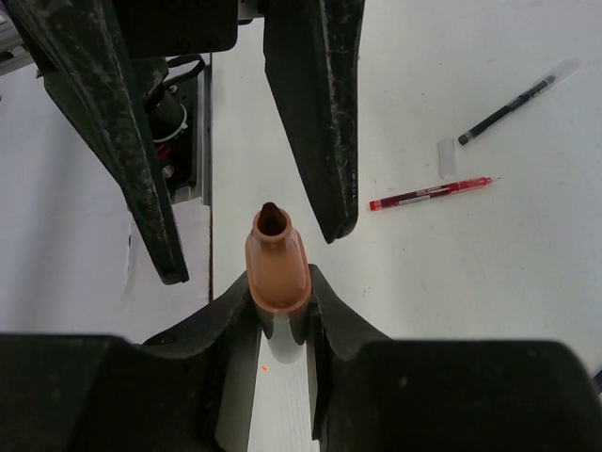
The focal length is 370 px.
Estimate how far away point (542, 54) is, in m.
0.39
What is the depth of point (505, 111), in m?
0.37
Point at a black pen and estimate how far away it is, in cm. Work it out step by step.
Position in the image: (567, 66)
Edge pixels: (461, 144), (576, 60)
Size in pixels = √((576 - 461)² + (144 - 60)²) = 142 px
True size ≈ 14.9 cm
Depth = focal length · true size / size in pixels = 370 · 14.9 / 142 = 38.8 cm
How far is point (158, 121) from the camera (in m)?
0.46
